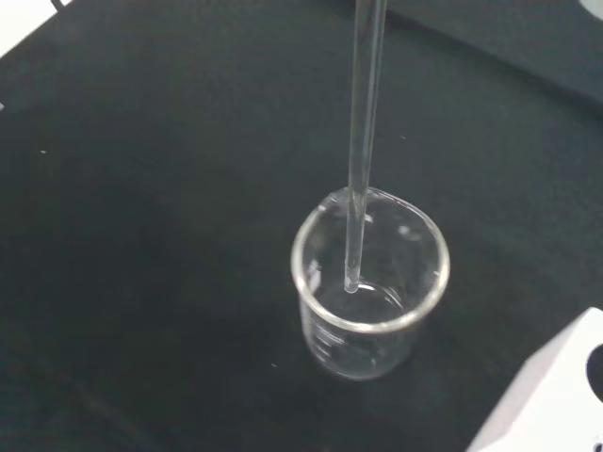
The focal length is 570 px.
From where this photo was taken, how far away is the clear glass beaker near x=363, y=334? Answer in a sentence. Its depth is about 24.5 centimeters.
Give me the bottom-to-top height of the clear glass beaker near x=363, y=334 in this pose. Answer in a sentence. It stands 9.9 centimeters high.
